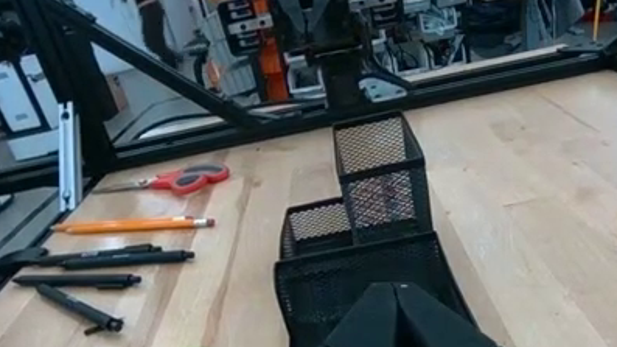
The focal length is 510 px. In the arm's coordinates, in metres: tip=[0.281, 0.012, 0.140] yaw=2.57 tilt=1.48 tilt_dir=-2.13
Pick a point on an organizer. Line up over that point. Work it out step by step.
Organizer: at (378, 151)
Spot straight below the gripper: below the image
Offset right in the image ≈ 0.007 m
Offset up in the image ≈ 0.237 m
Image right, in the arm's axes = (cos(yaw), sin(yaw)) = (cos(2.57), sin(2.57)) = (-0.841, 0.541)
Image up, in the arm's axes = (-sin(yaw), cos(yaw)) = (-0.541, -0.841)
Move = offset right × image right + offset up × image up = 0.007 × (-0.841, 0.541) + 0.237 × (-0.541, -0.841) = (-0.134, -0.196) m
Target = tip + move = (0.281, 0.012) + (-0.134, -0.196) = (0.147, -0.184) m
Length of the move = √((-0.134)² + (-0.196)²) = 0.237 m
Lined up already (within 0.02 m)? 0.237 ≥ 0.02, so no
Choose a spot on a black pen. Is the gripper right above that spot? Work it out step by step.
Black pen: at (177, 255)
Spot straight below the gripper: below the image
Offset right in the image ≈ -0.182 m
Offset up in the image ≈ 0.293 m
Image right, in the arm's axes = (cos(yaw), sin(yaw)) = (cos(2.57), sin(2.57)) = (-0.841, 0.541)
Image up, in the arm's axes = (-sin(yaw), cos(yaw)) = (-0.541, -0.841)
Move = offset right × image right + offset up × image up = -0.182 × (-0.841, 0.541) + 0.293 × (-0.541, -0.841) = (-0.005, -0.345) m
Target = tip + move = (0.281, 0.012) + (-0.005, -0.345) = (0.276, -0.333) m
Length of the move = √((-0.005)² + (-0.345)²) = 0.345 m
Lined up (within 0.02 m)? 0.345 ≥ 0.02, so no
